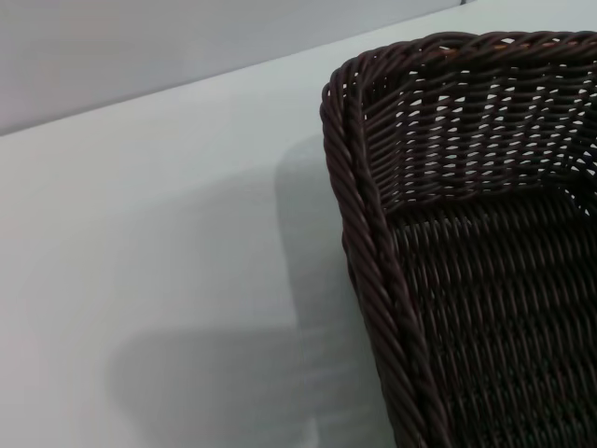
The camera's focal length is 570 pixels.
Prompt: Find the table. Give the pixel, then the depth in inches.
Response: (169, 234), 14.9 inches

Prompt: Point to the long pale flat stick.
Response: I'd need a view that shows the long pale flat stick, and this one doesn't.

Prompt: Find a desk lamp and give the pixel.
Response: This image doesn't seem to have a desk lamp in it.

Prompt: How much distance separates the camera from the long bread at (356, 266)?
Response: I don't see the long bread anywhere in the frame.

Prompt: Tell me the distance between the camera and the spot at (448, 50).
Response: 11.7 inches.

